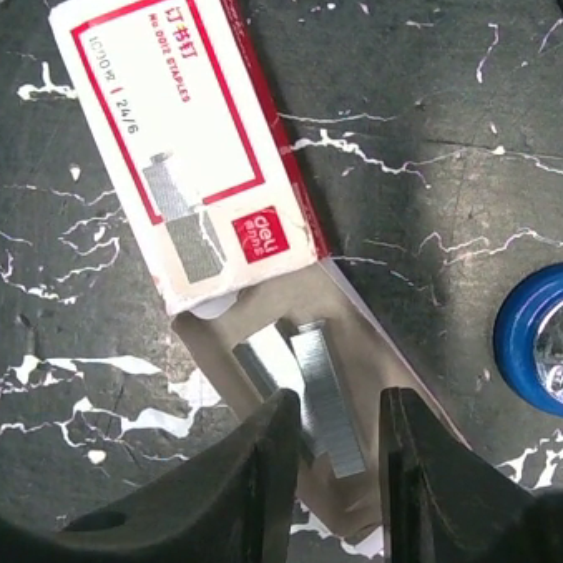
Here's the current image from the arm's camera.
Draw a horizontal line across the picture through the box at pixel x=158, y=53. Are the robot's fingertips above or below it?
below
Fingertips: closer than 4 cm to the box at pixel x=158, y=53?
no
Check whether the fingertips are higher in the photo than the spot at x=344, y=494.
yes
